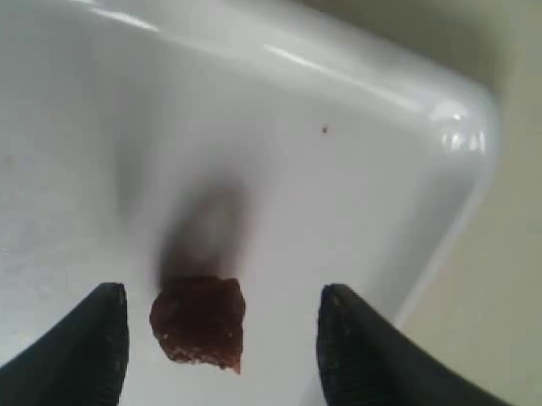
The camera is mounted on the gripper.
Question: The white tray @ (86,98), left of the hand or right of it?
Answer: left

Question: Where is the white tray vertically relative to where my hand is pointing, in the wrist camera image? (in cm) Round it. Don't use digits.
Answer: up five centimetres

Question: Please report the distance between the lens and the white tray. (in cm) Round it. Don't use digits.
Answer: eleven centimetres

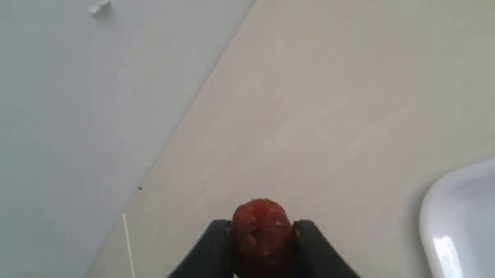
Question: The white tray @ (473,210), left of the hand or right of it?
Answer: right

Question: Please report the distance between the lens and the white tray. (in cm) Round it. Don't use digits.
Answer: nineteen centimetres

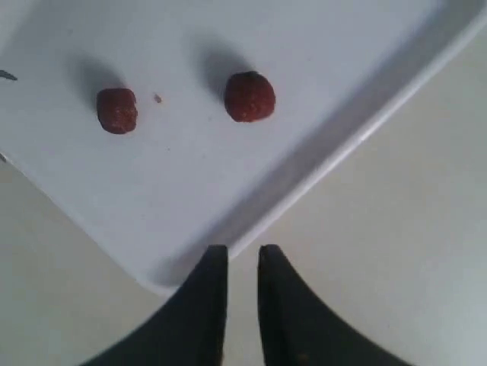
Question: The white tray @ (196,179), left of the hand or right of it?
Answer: left

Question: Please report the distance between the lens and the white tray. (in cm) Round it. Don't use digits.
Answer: twenty-three centimetres

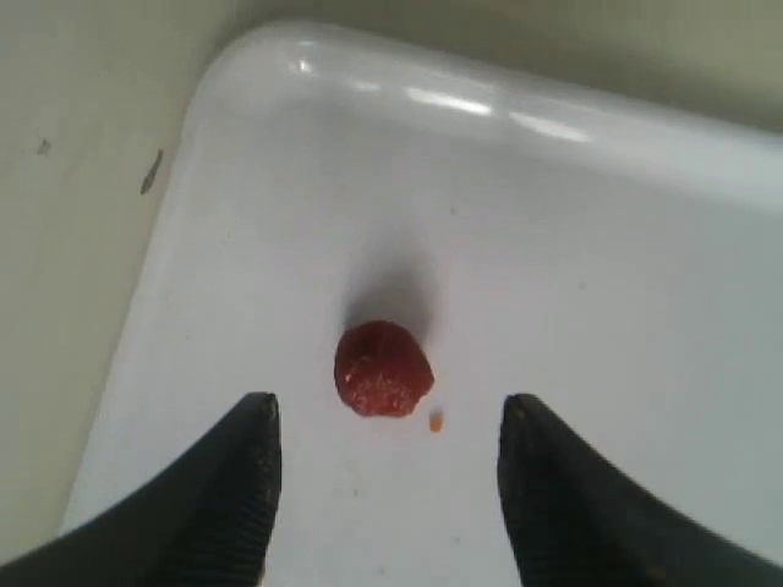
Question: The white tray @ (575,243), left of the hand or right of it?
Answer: right

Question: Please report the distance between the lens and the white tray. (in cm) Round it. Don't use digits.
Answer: eighteen centimetres

